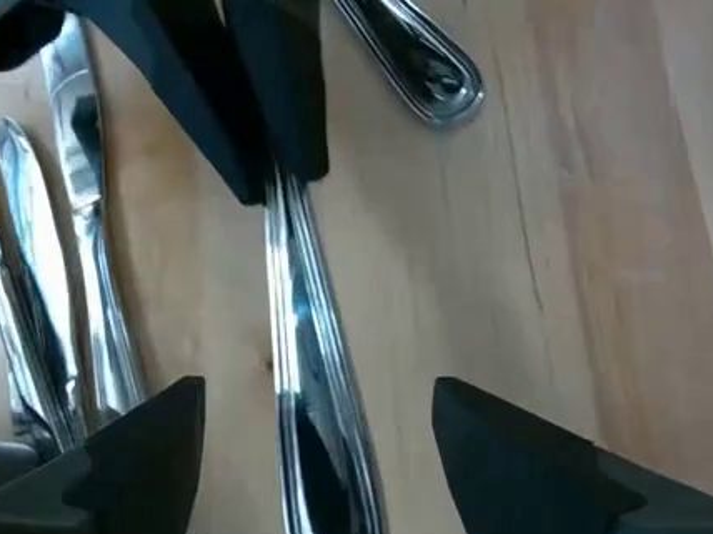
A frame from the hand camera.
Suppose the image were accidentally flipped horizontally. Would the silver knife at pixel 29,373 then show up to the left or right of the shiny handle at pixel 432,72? right
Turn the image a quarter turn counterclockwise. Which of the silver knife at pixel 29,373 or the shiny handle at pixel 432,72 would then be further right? the silver knife
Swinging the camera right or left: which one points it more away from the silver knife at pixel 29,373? right
